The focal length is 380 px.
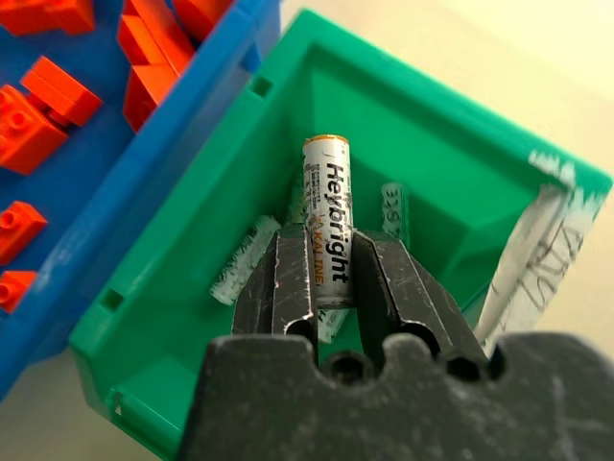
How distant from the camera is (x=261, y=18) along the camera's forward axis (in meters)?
0.144

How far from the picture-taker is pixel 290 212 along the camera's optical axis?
0.190 metres

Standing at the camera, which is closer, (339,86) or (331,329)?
(339,86)

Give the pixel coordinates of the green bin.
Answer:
(480,181)

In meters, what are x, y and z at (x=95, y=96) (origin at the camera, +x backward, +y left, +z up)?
(-0.193, 0.107, 0.068)

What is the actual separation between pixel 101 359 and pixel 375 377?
0.095m

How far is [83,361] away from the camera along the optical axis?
0.113 m

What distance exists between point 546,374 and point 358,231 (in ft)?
0.206

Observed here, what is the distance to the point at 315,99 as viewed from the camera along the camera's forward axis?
15.0cm

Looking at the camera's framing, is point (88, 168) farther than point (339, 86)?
Yes

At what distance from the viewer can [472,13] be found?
20.3 cm

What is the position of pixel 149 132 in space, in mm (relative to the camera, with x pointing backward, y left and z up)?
(-131, 54, 34)

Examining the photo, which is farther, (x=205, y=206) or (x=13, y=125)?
(x=13, y=125)

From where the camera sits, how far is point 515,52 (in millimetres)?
199

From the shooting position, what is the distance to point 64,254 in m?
0.124

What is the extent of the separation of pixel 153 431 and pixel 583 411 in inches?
5.21

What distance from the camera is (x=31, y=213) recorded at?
0.610ft

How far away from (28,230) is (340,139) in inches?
6.45
